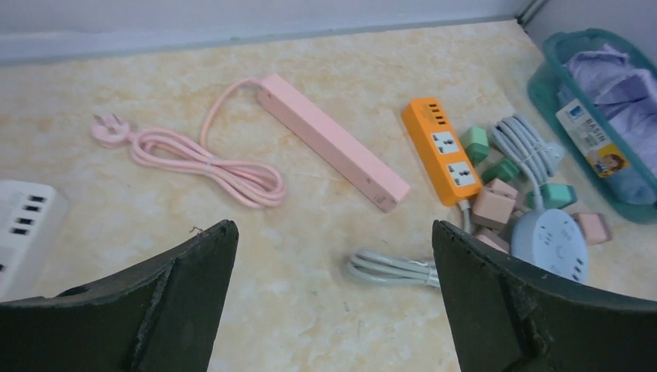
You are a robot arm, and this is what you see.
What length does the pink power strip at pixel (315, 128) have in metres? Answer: 0.223
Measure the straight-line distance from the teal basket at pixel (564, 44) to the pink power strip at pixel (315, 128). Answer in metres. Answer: 0.489
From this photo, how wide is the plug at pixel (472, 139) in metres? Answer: 0.035
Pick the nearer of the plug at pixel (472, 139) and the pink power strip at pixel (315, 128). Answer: pink power strip
